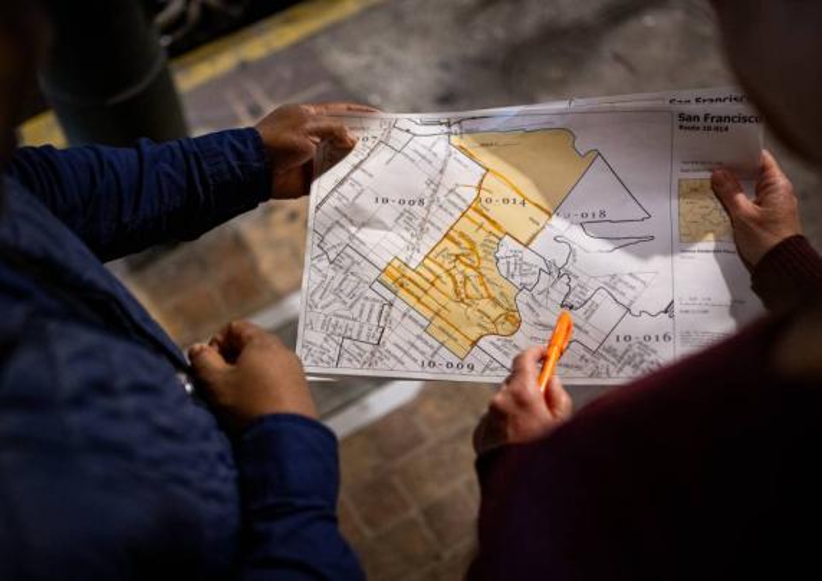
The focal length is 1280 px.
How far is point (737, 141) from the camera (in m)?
1.171
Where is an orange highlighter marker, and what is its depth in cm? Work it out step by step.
Pixel: (555, 348)
Endpoints: (541, 391), (568, 312)
Apparent size = sqrt((568 - 541)**2 + (391 - 312)**2) = 83 px
True size ~ 7.4 cm
Depth = focal length * true size / apparent size = 1280 * 7.4 / 83 = 114.1 cm
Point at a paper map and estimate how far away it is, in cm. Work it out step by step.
Pixel: (526, 240)
Endpoints: (306, 275), (755, 167)
Apparent size = sqrt((755 - 306)**2 + (275 - 167)**2) = 462 px
True size ~ 42.5 cm
Depth = focal length * true size / apparent size = 1280 * 42.5 / 462 = 117.7 cm
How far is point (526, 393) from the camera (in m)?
1.072
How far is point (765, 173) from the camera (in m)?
1.164
